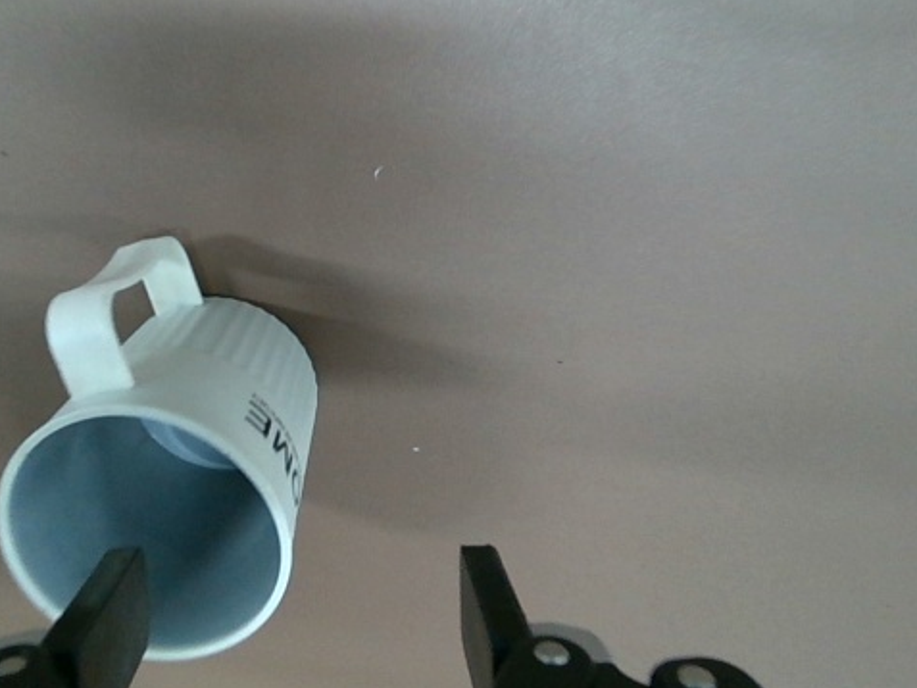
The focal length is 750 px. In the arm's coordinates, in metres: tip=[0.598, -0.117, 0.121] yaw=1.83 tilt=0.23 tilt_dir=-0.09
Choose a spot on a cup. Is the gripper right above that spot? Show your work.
Cup: pixel (166, 473)
Spot straight below the gripper: (347, 349)
Error right in the image ≈ -0.068 m
Error up in the image ≈ -0.042 m
Image right, in the arm's axes = (cos(yaw), sin(yaw)) = (cos(1.83), sin(1.83)) = (-0.256, 0.967)
Image up, in the arm's axes = (-sin(yaw), cos(yaw)) = (-0.967, -0.256)
Move = error right * image right + error up * image up = -0.068 * (-0.256, 0.967) + (-0.042) * (-0.967, -0.256) = (0.058, -0.055) m
Target = tip + move = (0.598, -0.117) + (0.058, -0.055) = (0.656, -0.172) m
Length of the move = sqrt(0.058^2 + (-0.055)^2) = 0.080 m
Lined up (within 0.02 m)? 0.080 >= 0.02, so no
